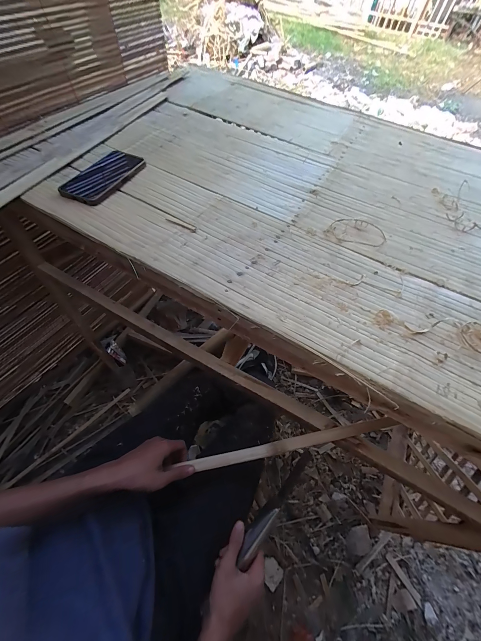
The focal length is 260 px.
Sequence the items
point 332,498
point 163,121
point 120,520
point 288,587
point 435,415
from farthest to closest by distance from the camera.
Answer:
point 332,498 > point 288,587 > point 163,121 > point 120,520 > point 435,415

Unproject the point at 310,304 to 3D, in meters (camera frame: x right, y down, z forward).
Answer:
(0.099, -0.022, 0.366)

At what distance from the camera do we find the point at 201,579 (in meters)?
0.432

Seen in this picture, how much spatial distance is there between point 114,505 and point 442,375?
1.691 feet

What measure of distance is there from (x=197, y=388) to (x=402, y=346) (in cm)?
47.8

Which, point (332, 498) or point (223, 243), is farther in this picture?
point (332, 498)

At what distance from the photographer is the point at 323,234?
0.455m

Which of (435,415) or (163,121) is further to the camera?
(163,121)

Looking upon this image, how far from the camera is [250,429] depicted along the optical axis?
1.852 ft

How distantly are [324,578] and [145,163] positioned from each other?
4.067 feet

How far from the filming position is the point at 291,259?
1.371 ft

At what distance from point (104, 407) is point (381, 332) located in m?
1.042

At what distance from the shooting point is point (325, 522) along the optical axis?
872mm

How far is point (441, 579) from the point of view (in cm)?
83.0

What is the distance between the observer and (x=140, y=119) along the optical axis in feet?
2.017

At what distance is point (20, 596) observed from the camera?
0.882ft

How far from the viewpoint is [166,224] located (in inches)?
17.58

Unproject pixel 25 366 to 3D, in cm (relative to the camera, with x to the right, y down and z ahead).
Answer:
(-73.4, 15.9, 89.1)

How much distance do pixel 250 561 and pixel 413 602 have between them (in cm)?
81.4

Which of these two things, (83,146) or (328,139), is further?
(328,139)

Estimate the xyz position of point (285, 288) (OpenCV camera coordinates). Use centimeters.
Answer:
(6.6, -4.8, 38.3)

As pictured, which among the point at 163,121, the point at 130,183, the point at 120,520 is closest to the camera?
the point at 120,520

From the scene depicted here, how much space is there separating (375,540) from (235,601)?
0.780m
